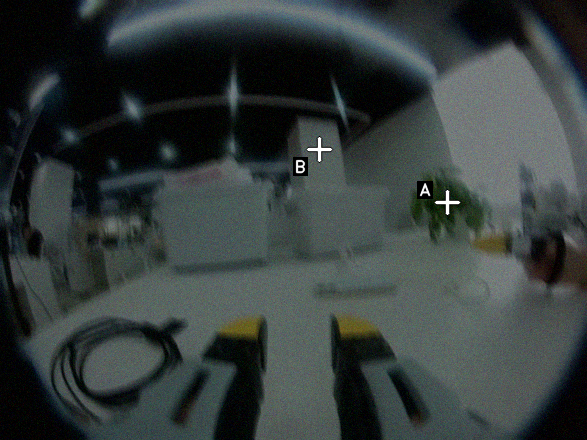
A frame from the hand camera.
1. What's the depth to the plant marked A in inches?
24.8
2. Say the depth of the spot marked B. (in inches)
119.8
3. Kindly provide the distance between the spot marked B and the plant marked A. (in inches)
105.6
